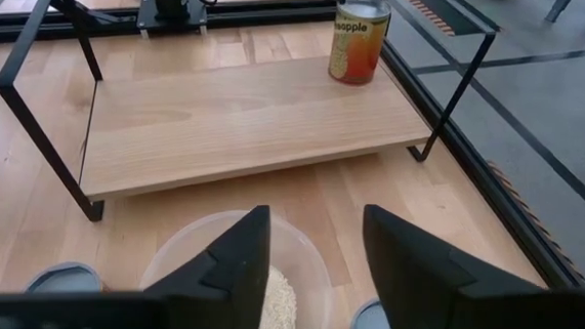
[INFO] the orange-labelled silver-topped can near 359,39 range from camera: 42 cm
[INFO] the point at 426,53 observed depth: 237 cm
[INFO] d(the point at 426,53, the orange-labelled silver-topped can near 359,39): 223 cm
